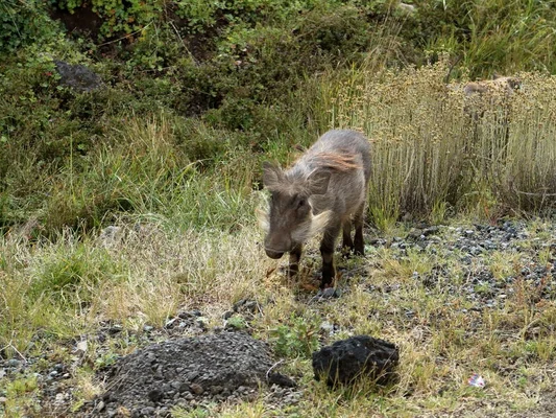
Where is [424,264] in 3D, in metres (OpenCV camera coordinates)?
(0.91, 0.35, 6.35)

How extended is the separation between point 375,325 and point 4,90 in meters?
5.21

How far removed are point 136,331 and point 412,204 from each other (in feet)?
9.46

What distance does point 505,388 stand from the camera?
4.93m

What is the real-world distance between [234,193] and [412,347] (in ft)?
10.4

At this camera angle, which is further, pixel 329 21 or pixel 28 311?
pixel 329 21

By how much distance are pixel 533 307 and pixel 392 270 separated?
102 centimetres

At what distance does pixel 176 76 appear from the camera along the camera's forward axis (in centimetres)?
1029

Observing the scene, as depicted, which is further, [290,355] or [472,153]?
[472,153]

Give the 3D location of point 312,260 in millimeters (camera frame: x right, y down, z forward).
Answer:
(231, 347, 6839)

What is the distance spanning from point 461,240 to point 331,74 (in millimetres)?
3668

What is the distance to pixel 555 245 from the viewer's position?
264 inches

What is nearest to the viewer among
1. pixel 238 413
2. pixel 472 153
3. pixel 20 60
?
pixel 238 413

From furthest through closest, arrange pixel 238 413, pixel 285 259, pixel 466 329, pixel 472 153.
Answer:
pixel 472 153 → pixel 285 259 → pixel 466 329 → pixel 238 413

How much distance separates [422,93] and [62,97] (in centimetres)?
364

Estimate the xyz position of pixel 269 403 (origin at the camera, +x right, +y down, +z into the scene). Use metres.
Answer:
(-0.04, 0.93, 4.85)

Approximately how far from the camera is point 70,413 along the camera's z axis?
4.88 metres

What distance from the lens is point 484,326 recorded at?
18.1ft

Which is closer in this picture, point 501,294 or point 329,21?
point 501,294

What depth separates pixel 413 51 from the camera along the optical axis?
10.9 meters

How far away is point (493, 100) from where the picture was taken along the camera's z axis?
8.07 meters

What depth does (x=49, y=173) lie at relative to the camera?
8.68 m

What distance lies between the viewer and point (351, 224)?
7.04 metres
